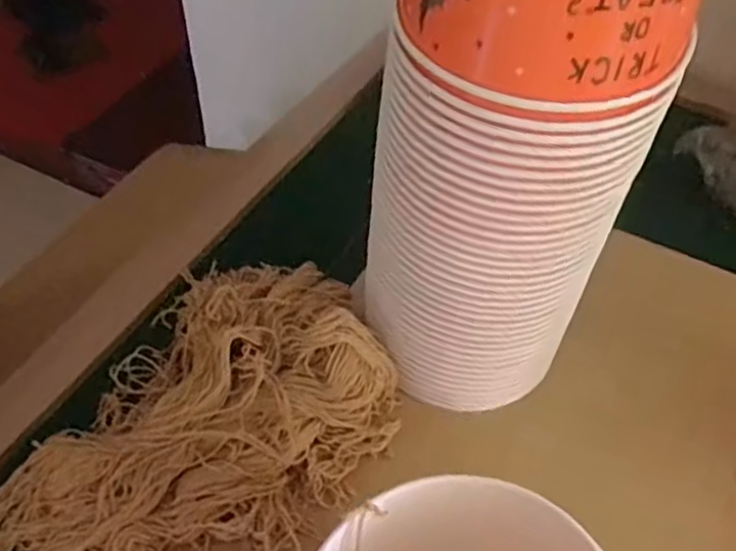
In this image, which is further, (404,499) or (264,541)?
(264,541)

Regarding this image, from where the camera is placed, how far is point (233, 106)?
1.366m

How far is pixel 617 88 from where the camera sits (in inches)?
13.62

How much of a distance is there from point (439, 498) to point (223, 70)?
3.562 ft

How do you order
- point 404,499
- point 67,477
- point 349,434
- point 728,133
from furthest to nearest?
point 728,133, point 349,434, point 67,477, point 404,499

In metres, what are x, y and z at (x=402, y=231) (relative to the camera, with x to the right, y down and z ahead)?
(0.023, -0.029, 0.482)

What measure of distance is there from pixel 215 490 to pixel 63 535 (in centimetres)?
10.3

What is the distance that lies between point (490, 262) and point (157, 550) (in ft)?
0.958

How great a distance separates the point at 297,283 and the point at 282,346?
7.6 centimetres

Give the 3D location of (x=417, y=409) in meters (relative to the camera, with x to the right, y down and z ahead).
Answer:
(0.040, 0.108, 0.565)

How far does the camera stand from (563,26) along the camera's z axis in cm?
32.0

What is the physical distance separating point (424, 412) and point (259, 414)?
0.146 metres

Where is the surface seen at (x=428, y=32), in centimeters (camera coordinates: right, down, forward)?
(3.0, -11.9, 35.8)

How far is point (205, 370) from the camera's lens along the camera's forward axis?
51.2 centimetres

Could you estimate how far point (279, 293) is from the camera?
56.0cm

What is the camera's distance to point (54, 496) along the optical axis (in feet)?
1.504

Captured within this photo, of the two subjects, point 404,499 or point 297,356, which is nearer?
point 404,499

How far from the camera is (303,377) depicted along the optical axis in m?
0.510

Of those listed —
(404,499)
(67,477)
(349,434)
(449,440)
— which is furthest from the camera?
(449,440)

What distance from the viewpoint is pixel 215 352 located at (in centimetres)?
51.1

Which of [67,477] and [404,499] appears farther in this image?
[67,477]

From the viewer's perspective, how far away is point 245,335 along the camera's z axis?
0.522 m

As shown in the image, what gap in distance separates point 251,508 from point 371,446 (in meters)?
0.102
